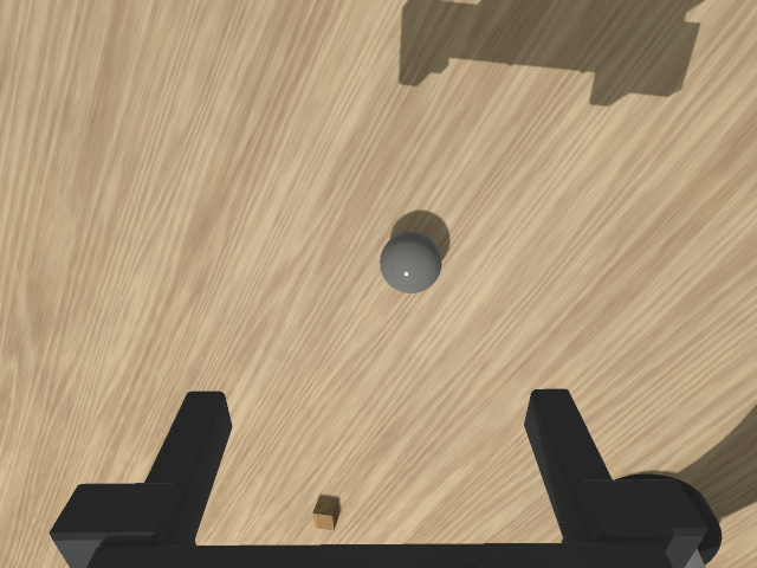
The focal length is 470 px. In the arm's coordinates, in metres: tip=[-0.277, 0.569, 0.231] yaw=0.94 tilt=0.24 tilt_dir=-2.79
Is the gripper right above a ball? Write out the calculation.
Ball: pixel (411, 262)
Going straight down, the gripper lands at: (436, 224)
Error right in the picture ≈ -0.011 m
Error up in the picture ≈ -0.013 m
Picture right, in the arm's axes = (cos(yaw), sin(yaw)) = (cos(0.94), sin(0.94)) = (0.590, 0.808)
Picture up, in the arm's axes = (-sin(yaw), cos(yaw)) = (-0.808, 0.590)
Move = error right · picture right + error up · picture up = -0.011 · (0.590, 0.808) + (-0.013) · (-0.808, 0.590) = (0.004, -0.017) m
Target = tip + move = (-0.277, 0.569) + (0.004, -0.017) = (-0.273, 0.552) m
Distance to move = √(0.004² + (-0.017)²) = 0.017 m
Lined up (within 0.02 m)? 0.017 < 0.02, so yes
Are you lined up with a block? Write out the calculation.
Block: pixel (325, 514)
Going straight down, the gripper lands at: (436, 224)
Error right in the picture ≈ -0.085 m
Error up in the picture ≈ -0.264 m
Picture right, in the arm's axes = (cos(yaw), sin(yaw)) = (cos(0.94), sin(0.94)) = (0.590, 0.808)
Picture up, in the arm's axes = (-sin(yaw), cos(yaw)) = (-0.808, 0.590)
Move = error right · picture right + error up · picture up = -0.085 · (0.590, 0.808) + (-0.264) · (-0.808, 0.590) = (0.163, -0.224) m
Target = tip + move = (-0.277, 0.569) + (0.163, -0.224) = (-0.114, 0.345) m
Distance to move = √(0.163² + (-0.224)²) = 0.277 m
Lined up (within 0.02 m)? 0.277 ≥ 0.02, so no
